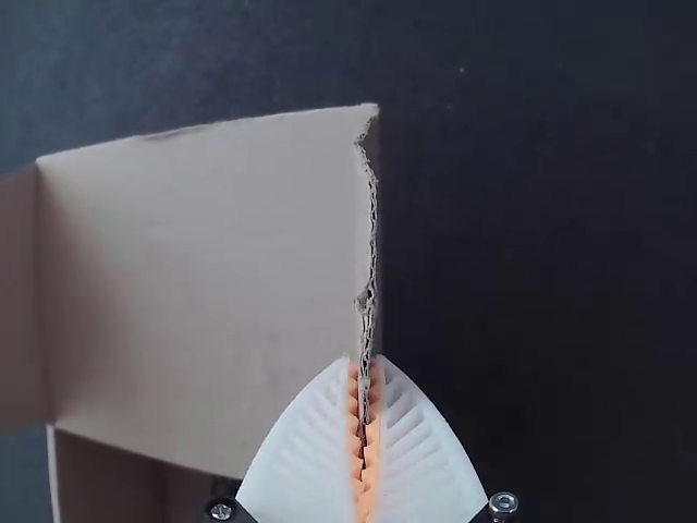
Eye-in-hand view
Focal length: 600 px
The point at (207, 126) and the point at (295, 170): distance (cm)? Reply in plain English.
The point at (207, 126) and the point at (295, 170) sit about 3.9 cm from each other.
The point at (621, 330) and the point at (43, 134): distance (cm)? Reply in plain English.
The point at (621, 330) and the point at (43, 134) sit about 42.5 cm from each other.
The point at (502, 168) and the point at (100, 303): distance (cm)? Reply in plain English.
The point at (502, 168) and the point at (100, 303) sit about 18.9 cm from each other.
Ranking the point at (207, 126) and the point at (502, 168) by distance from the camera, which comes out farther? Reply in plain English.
Of the point at (207, 126) and the point at (502, 168), the one with the larger depth is the point at (502, 168).
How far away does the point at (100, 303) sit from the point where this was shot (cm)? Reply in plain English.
Seen from the camera, the point at (100, 303) lies at a depth of 22.1 cm.
